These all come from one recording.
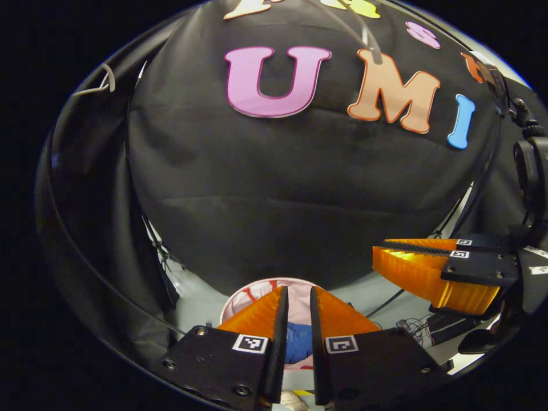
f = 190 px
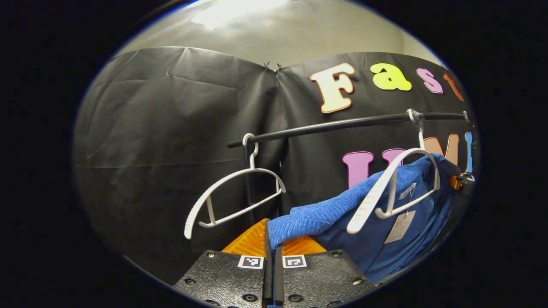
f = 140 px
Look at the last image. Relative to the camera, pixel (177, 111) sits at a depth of 0.328 m.
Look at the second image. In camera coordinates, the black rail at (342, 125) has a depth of 0.203 m.
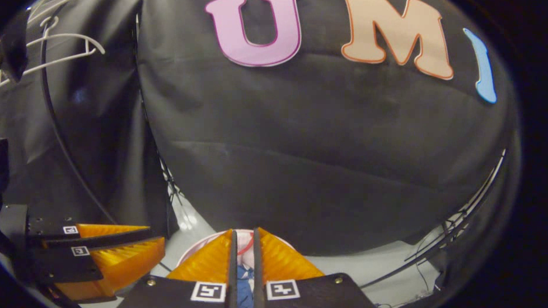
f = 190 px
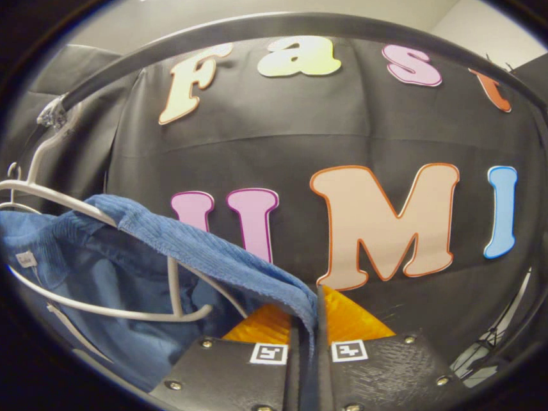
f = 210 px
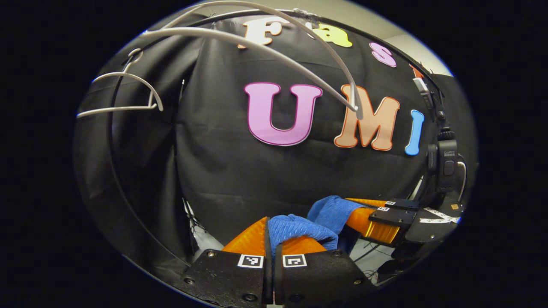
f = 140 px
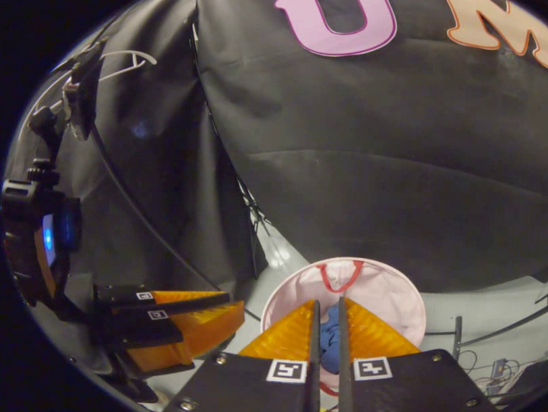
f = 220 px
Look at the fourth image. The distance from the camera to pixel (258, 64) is 0.481 m.
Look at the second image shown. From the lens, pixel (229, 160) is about 0.440 m away.
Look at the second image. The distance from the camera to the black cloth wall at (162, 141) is 0.281 m.
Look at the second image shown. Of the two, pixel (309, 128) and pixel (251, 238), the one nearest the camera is pixel (251, 238).
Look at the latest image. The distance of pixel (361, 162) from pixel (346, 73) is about 0.248 m.
